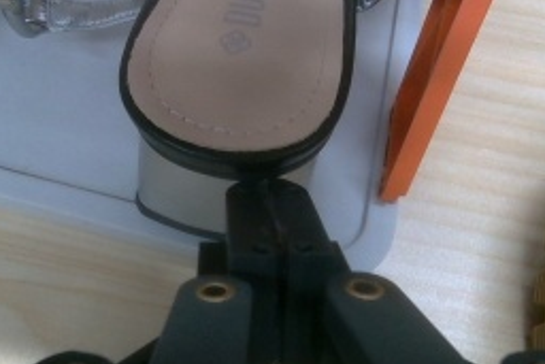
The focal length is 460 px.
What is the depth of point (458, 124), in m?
0.17
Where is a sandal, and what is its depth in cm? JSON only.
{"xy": [239, 60], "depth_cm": 9.2}
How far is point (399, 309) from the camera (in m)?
0.07
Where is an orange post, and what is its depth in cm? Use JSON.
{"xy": [411, 130], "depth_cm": 12.9}
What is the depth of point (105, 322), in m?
0.14
